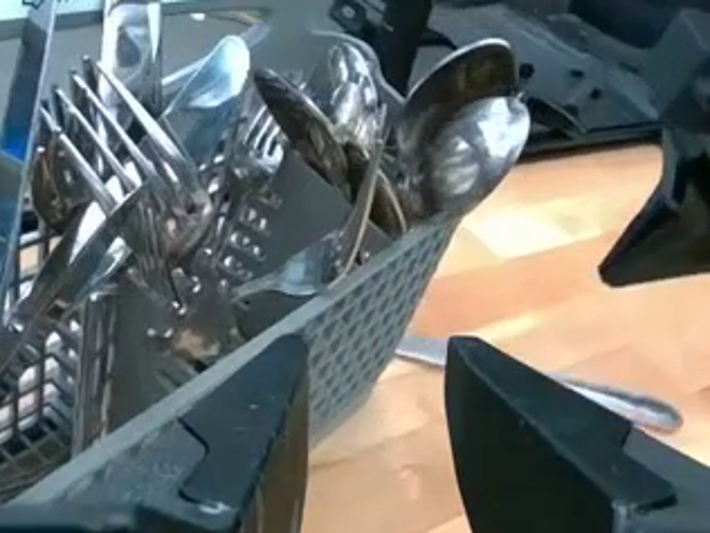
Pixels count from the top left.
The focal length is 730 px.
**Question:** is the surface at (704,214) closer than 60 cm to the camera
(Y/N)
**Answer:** Y

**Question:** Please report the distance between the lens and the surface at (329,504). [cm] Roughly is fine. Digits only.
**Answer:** 33

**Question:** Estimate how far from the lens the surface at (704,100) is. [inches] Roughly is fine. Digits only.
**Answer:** 12

